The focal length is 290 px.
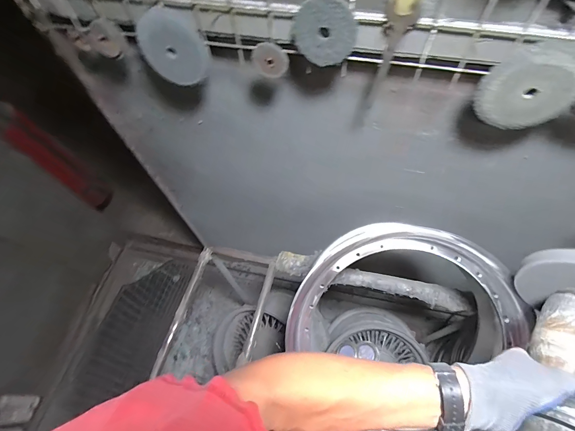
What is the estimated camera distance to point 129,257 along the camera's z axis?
1.484 m

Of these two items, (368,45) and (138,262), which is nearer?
(368,45)

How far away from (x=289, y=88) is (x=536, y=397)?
1.881 feet

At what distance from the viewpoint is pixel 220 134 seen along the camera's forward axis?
724 millimetres

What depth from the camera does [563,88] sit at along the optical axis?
1.213 feet

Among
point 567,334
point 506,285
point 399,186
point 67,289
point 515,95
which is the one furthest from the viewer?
point 67,289

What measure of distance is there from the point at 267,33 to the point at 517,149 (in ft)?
1.707

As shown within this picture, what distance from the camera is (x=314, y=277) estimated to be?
51.8 cm

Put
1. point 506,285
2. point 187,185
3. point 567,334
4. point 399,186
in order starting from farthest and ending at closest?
1. point 187,185
2. point 399,186
3. point 506,285
4. point 567,334

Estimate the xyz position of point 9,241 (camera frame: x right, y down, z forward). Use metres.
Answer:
(-0.968, 0.092, 1.070)

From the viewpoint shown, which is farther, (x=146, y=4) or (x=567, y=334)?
(x=146, y=4)

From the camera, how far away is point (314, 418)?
285 millimetres

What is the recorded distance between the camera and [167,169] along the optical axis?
863 mm

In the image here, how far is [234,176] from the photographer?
873 mm

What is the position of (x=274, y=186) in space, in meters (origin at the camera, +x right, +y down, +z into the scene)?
(-0.034, -0.085, 0.844)

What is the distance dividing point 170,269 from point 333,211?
95.9 centimetres

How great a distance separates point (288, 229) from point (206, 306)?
713 millimetres

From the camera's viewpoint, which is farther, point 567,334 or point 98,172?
point 98,172

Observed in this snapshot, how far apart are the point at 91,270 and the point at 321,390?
155.4 centimetres

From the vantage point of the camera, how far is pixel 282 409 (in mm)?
279

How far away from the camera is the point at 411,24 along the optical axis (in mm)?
365

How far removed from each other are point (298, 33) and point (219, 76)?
18.7 cm

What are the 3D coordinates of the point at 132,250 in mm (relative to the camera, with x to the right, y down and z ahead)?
(-777, 181, 1505)
